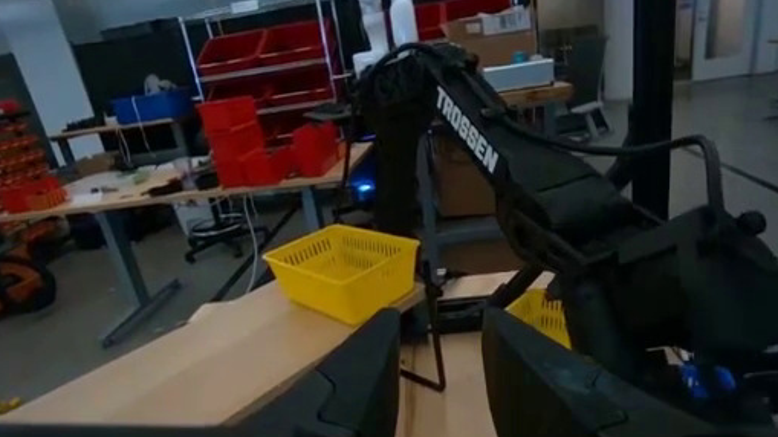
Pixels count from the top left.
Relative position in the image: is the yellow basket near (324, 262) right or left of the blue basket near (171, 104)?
Right.
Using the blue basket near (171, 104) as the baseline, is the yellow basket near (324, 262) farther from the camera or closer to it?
Closer.
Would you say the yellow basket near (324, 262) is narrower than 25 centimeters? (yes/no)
Yes.
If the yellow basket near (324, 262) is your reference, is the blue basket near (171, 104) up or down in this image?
Up.
